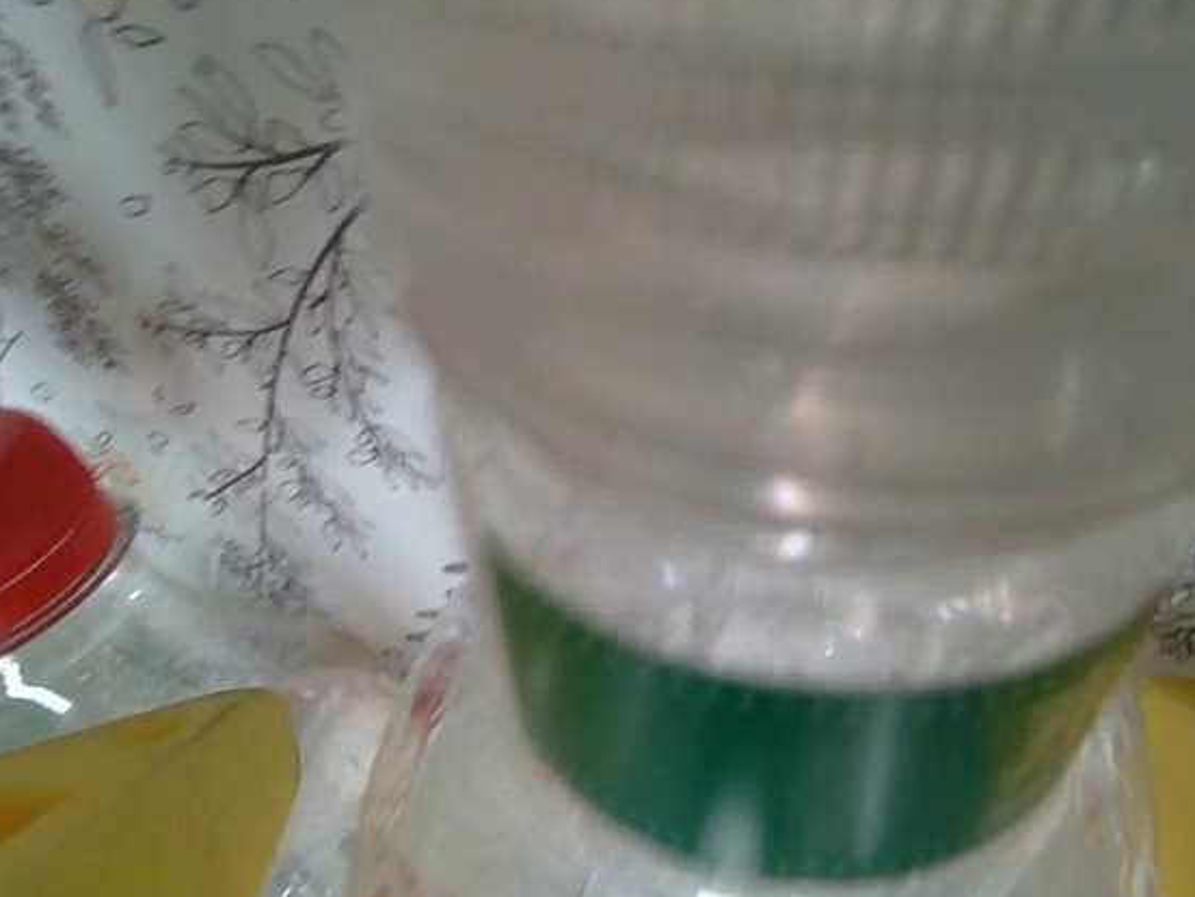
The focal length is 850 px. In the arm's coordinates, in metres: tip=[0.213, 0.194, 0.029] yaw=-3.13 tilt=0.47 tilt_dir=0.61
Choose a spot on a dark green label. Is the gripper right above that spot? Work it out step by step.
Dark green label: at (833, 787)
Going straight down, the gripper lands at: (715, 694)
Offset right in the image: about 0.015 m
Offset up in the image: about -0.010 m
Image right, in the arm's axes = (cos(yaw), sin(yaw)) = (cos(-3.13), sin(-3.13)) = (-1.000, -0.012)
Image up, in the arm's axes = (-sin(yaw), cos(yaw)) = (0.012, -1.000)
Move = offset right * image right + offset up * image up = 0.015 * (-1.000, -0.012) + (-0.010) * (0.012, -1.000) = (-0.015, 0.010) m
Target = tip + move = (0.213, 0.194) + (-0.015, 0.010) = (0.198, 0.204) m
Length of the move = sqrt((-0.015)^2 + 0.010^2) = 0.018 m
Lined up (within 0.02 m)? 0.018 < 0.02, so yes
